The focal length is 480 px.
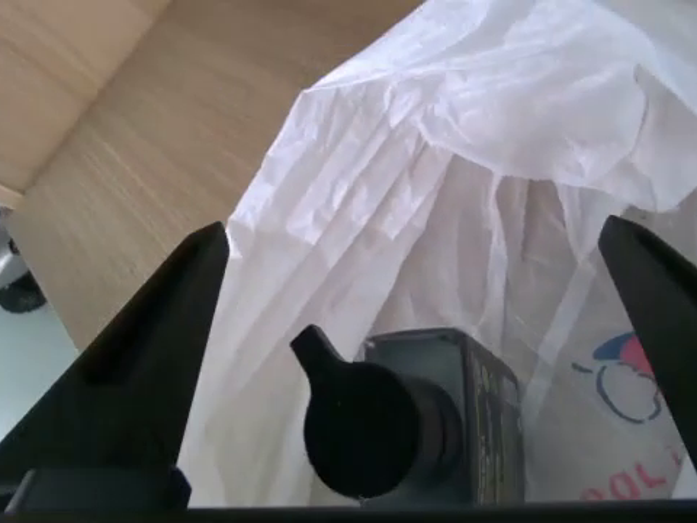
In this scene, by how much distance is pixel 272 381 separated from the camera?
0.252 metres

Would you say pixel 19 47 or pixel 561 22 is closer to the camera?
pixel 561 22

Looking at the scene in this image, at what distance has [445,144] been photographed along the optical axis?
0.734 ft

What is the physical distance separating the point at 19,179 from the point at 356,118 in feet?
1.426

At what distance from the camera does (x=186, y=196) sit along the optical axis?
372 millimetres

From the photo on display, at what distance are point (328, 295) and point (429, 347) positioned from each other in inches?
4.93

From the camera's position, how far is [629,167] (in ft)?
0.636

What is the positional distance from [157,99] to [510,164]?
0.346 metres

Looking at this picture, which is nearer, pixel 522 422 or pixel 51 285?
pixel 522 422

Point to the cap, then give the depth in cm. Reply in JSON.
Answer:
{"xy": [353, 422], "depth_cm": 10.7}

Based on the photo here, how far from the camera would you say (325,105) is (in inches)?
8.37

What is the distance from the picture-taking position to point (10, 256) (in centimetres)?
143.5

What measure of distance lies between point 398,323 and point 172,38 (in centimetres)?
39.1

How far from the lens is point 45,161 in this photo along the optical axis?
1.635 ft

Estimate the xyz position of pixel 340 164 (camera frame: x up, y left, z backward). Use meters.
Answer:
(0.047, 0.003, -0.230)

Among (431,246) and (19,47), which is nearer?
(431,246)

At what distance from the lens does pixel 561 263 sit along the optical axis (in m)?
0.221

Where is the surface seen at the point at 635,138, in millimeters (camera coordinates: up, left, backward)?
(48, -113, -180)
